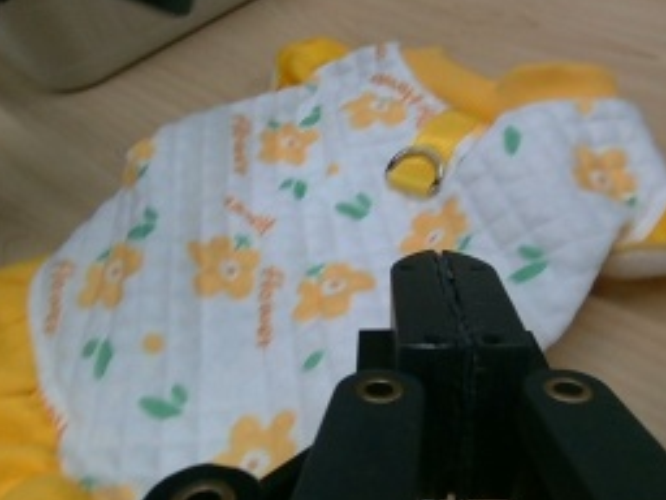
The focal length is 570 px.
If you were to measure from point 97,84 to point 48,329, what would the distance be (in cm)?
20.1

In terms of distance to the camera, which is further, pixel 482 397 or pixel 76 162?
pixel 76 162

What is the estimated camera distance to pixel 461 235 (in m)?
0.207

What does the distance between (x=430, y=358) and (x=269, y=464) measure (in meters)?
0.107

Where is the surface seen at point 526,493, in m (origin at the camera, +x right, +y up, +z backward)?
(0.025, -0.032, -0.071)

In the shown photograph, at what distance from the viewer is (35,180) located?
30.8 cm

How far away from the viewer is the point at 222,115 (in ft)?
0.856

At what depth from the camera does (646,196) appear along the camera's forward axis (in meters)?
0.188

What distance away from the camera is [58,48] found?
343 millimetres

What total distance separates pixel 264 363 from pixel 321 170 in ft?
0.293

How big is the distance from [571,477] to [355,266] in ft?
0.505

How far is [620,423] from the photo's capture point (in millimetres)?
61

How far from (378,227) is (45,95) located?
0.261 meters

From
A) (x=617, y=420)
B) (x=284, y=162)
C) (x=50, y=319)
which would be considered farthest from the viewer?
(x=284, y=162)

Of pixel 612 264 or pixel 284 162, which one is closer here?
pixel 612 264

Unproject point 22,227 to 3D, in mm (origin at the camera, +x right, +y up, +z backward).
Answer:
(-146, 10, -283)

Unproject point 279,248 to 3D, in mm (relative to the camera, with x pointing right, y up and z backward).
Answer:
(-20, 0, -219)

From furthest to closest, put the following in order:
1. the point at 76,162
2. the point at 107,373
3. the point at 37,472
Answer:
the point at 76,162, the point at 107,373, the point at 37,472

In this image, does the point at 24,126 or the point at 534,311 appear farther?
the point at 24,126

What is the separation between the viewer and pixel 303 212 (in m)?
0.229

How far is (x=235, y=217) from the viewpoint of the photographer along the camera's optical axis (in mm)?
232

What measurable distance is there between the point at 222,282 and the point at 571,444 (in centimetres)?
17.3

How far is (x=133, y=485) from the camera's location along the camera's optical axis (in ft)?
0.559
